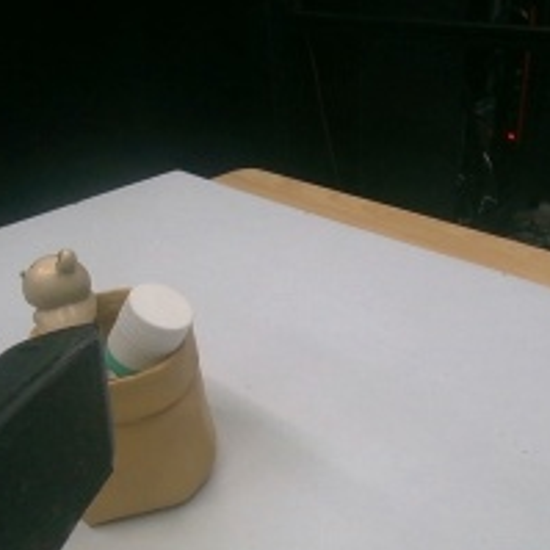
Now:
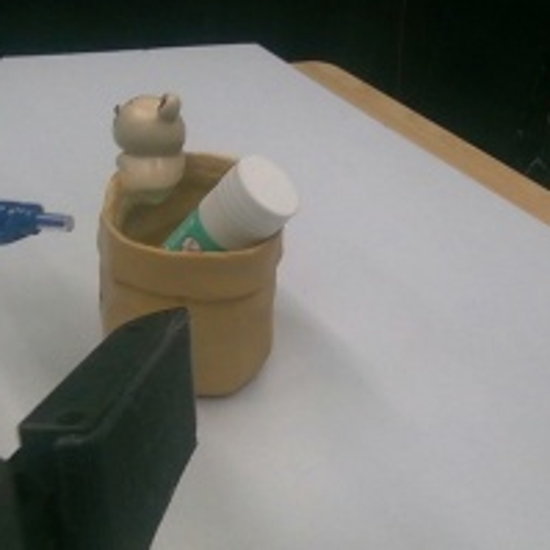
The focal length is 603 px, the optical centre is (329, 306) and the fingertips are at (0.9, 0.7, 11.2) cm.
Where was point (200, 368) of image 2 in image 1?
[147, 485]
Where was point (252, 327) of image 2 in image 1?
[187, 434]
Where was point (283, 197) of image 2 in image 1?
[176, 312]
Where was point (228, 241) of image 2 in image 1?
[137, 364]
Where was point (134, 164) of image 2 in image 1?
[48, 317]
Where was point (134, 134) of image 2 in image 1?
[41, 291]
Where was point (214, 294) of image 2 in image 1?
[136, 414]
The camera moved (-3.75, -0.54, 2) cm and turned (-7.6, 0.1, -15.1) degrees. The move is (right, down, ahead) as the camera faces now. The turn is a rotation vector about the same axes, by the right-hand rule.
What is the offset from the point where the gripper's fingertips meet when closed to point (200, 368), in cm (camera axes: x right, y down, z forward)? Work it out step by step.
Match in image 1: (147, 485)
Lens distortion: small
Corrected for the turn = (147, 485) rotated by (7.6, -0.1, 15.1) degrees = (121, 350)
Disparity in x = 121 - 200 = -79 px
Pixels from centre = 121 - 329 = -208 px
Depth = (focal length * move right - pixels from centre * move ahead) / disparity = (603 * (-3.75) - (-208) * 2) / (-79) = (-2261.25 - (-416)) / (-79) = -1845.25 / (-79) = 23.4 cm
Right of the camera = (x - centre x) * depth / focal length = (200 - 329) * 23.4 / 603 = -5.0 cm
Down from the camera = (y - centre y) * depth / focal length = (368 - 306) * 23.4 / 603 = 2.4 cm
From the fingertips = (right, down, depth) - fingertips = (-5.0, 2.4, 23.4) - (0.9, 0.7, 11.2) = (-5.9, 1.7, 12.2) cm
Between the fingers? no
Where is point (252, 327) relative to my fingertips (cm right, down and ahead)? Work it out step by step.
Match in image 1: (187, 434)
Lens distortion: small
Corrected for the turn = (187, 434) rotated by (7.6, -0.1, 15.1) degrees = (170, 313)
Disparity in x = 170 - 252 = -82 px
Pixels from centre = 170 - 329 = -159 px
Depth = (focal length * move right - pixels from centre * move ahead) / disparity = (603 * (-3.75) - (-159) * 2) / (-82) = (-2261.25 - (-318)) / (-82) = -1943.25 / (-82) = 23.7 cm
Right of the camera = (x - centre x) * depth / focal length = (252 - 329) * 23.7 / 603 = -3.0 cm
Down from the camera = (y - centre y) * depth / focal length = (327 - 306) * 23.7 / 603 = 0.8 cm
From the fingertips = (right, down, depth) - fingertips = (-3.0, 0.8, 23.7) - (0.9, 0.7, 11.2) = (-3.9, 0.1, 12.5) cm
Between the fingers? no
